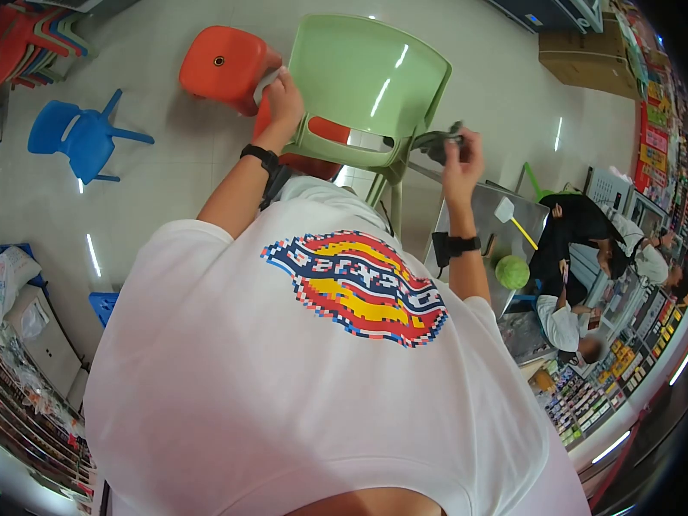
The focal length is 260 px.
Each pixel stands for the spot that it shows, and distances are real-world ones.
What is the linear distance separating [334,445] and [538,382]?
2749 millimetres

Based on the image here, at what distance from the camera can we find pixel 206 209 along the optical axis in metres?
0.34

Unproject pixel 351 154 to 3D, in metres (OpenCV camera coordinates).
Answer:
(0.020, -0.215, 0.524)

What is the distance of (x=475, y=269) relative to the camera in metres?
0.43

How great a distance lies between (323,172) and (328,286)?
0.65 metres

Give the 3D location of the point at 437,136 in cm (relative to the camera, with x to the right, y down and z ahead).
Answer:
(17.6, -21.9, 42.5)

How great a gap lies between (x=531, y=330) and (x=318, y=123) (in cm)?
270.0

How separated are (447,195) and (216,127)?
49.57 inches

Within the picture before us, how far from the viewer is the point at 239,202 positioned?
347mm

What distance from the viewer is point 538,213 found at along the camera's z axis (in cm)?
178.7

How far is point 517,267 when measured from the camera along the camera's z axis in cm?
109.6

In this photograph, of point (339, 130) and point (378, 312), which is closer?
point (378, 312)

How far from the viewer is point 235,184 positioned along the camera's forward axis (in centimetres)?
35.5

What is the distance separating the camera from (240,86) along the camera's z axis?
0.78 m

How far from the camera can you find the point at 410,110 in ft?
1.68

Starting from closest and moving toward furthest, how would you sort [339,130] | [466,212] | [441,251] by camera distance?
[466,212] → [441,251] → [339,130]

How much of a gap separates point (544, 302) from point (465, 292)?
2.29 meters

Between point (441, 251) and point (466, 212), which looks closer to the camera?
point (466, 212)

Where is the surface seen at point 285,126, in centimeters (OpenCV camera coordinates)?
(-9.8, -23.0, 41.1)

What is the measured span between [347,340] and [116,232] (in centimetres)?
183.0

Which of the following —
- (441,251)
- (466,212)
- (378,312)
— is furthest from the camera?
(441,251)

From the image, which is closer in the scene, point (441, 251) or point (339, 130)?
point (441, 251)

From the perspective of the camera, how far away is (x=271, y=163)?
1.331 ft
